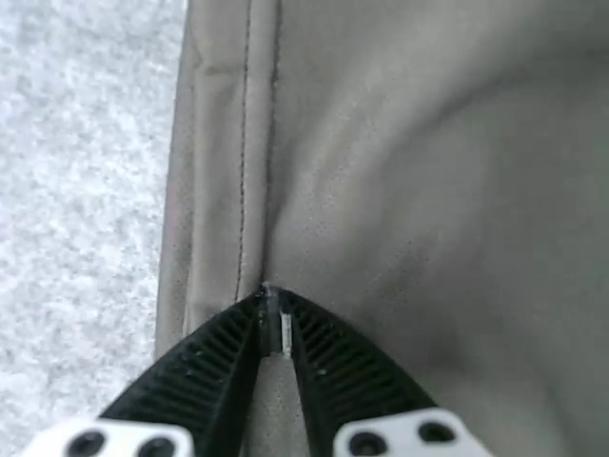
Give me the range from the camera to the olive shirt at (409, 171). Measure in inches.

4 inches

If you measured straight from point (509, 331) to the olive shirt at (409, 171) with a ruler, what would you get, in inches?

2 inches

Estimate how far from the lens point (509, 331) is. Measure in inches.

5 inches

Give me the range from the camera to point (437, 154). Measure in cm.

11 centimetres

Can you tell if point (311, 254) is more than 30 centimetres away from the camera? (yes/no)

No

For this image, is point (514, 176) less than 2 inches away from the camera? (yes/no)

No

